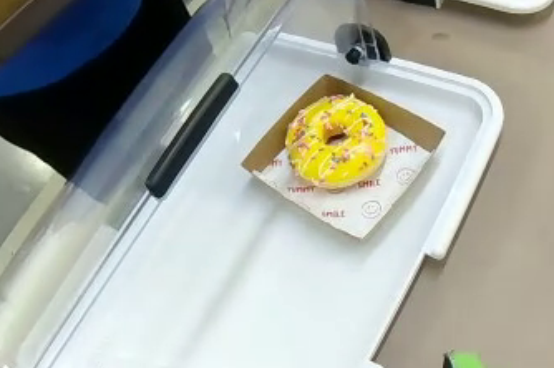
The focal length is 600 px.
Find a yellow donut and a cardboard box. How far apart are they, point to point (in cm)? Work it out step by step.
Yellow donut: at (334, 140), depth: about 55.0 cm
Cardboard box: at (352, 209), depth: about 51.9 cm
Difference in the image plane: about 6.5 cm
Depth difference = 55.0 - 51.9 = 3.1 cm
Distance = sqrt(difference in the image plane^2 + depth difference^2) = sqrt(6.5^2 + 3.1^2) = 7.2 cm
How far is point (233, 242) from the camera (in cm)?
54.7
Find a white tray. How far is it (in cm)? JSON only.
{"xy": [231, 317], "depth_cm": 51.2}
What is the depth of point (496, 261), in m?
0.47
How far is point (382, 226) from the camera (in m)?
0.51
